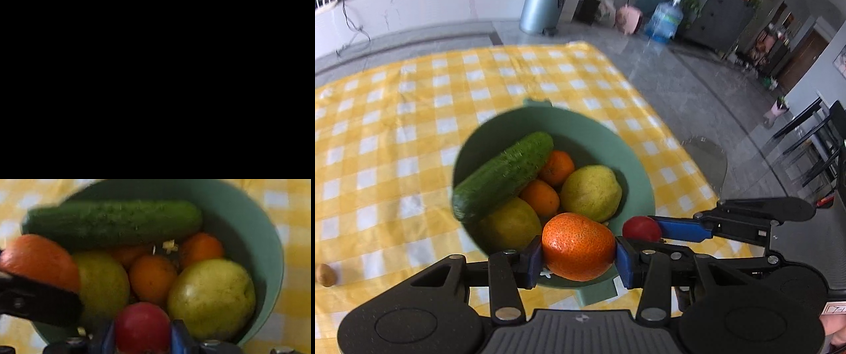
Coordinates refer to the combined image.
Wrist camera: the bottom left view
Not the length, the width: how wide is the cucumber near (114, 223)?
[1] 3.9 centimeters [2] 8.6 centimeters
Answer: [1] 3.9 centimeters
I'd like the distance from the camera to the green bowl near (259, 225).
[1] 18.0 centimeters [2] 36.1 centimeters [3] 51.0 centimeters [4] 25.5 centimeters
Answer: [4] 25.5 centimeters
Is the cucumber near (114, 223) or is the red fruit near (142, 331) the farther one from the camera?
[1] the red fruit [2] the cucumber
Answer: [2] the cucumber
